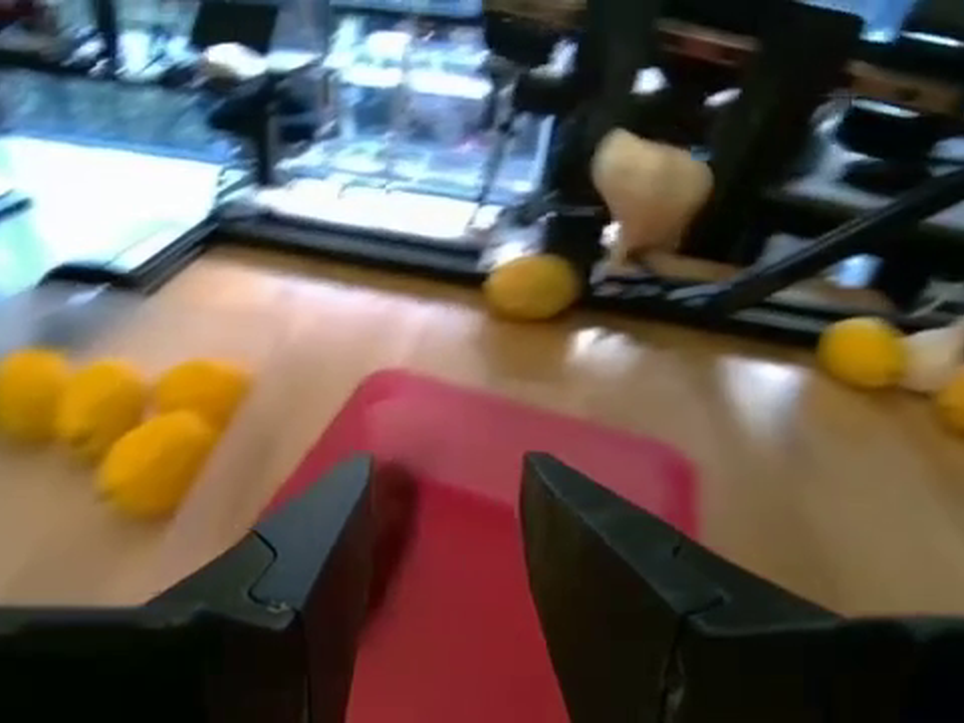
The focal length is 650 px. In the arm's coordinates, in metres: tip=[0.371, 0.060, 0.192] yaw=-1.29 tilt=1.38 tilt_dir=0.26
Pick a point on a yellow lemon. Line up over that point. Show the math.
Yellow lemon: at (155, 458)
Where the gripper would land: below the image
Error right in the image ≈ -0.127 m
Error up in the image ≈ 0.194 m
Image right, in the arm's axes = (cos(yaw), sin(yaw)) = (cos(-1.29), sin(-1.29)) = (0.277, -0.961)
Image up, in the arm's axes = (-sin(yaw), cos(yaw)) = (0.961, 0.277)
Move = error right × image right + error up × image up = -0.127 × (0.277, -0.961) + 0.194 × (0.961, 0.277) = (0.151, 0.176) m
New position = tip + move = (0.371, 0.060) + (0.151, 0.176) = (0.522, 0.236) m
Length of the move = √(0.151² + 0.176²) = 0.232 m
Lined up already (within 0.02 m)? 0.232 ≥ 0.02, so no
